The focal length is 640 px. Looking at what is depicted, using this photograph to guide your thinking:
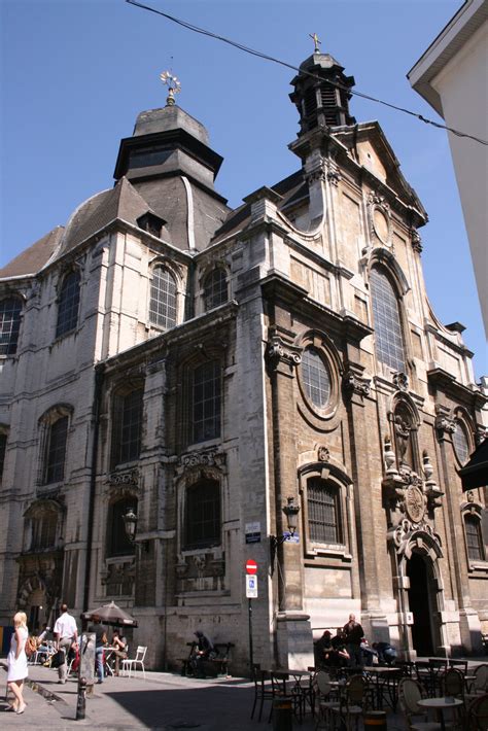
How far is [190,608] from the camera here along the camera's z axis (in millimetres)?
16688

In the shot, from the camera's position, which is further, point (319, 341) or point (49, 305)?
point (49, 305)

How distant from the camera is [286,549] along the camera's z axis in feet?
49.3

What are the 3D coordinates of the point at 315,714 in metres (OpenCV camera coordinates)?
(1.17, 5.69, 10.39)

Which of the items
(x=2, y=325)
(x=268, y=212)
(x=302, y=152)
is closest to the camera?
(x=268, y=212)

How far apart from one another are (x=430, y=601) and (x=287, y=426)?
892 centimetres

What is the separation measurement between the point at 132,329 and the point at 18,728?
1666 centimetres

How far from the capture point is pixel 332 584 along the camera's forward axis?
16.6 m

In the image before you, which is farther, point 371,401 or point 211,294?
point 211,294

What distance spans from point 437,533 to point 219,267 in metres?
12.9

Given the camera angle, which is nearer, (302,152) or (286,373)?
(286,373)

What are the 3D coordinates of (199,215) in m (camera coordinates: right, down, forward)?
(-2.10, -7.04, 29.91)

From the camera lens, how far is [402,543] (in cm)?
1939

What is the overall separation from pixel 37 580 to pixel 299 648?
11.4 m

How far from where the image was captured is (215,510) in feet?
56.5

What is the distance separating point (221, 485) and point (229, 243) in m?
11.1

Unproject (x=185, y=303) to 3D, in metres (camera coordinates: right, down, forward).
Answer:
(-2.39, -2.56, 26.17)

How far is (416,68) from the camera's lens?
11.1 meters

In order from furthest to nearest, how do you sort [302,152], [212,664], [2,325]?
[2,325]
[302,152]
[212,664]

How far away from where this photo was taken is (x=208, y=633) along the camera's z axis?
16.0 m

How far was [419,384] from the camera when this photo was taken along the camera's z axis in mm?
24531

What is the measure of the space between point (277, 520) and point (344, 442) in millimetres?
4418

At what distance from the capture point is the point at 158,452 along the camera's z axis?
18.9 metres
